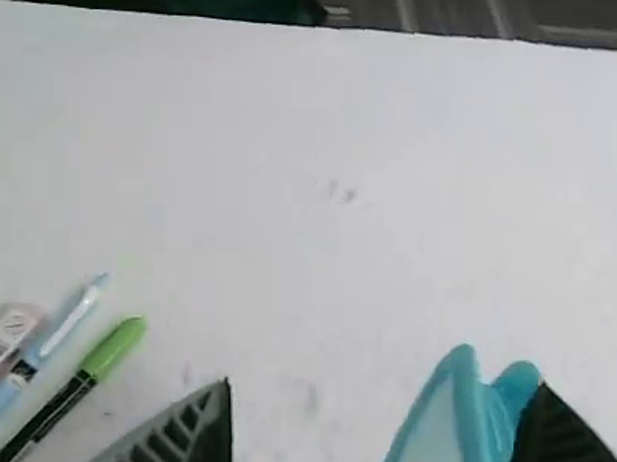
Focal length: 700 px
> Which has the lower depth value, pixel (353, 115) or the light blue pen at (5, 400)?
The light blue pen at (5, 400).
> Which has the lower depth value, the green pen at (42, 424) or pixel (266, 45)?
The green pen at (42, 424).
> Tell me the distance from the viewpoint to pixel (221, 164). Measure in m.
0.439 meters.
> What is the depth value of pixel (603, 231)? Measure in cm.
47.8 centimeters.
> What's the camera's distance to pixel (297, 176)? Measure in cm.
44.7 centimeters.
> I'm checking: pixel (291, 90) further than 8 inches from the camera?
Yes.
